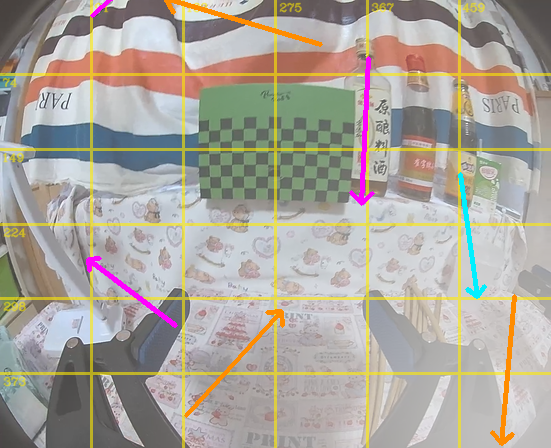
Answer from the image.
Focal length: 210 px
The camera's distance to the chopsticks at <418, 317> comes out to 22.7cm.
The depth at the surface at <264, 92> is 19.0cm.
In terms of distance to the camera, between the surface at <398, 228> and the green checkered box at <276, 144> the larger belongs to the surface at <398, 228>.
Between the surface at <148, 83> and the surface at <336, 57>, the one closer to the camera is the surface at <148, 83>.
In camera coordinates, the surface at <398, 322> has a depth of 7.3cm.
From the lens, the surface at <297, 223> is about 26.4cm away.
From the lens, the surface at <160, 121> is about 24.7cm away.
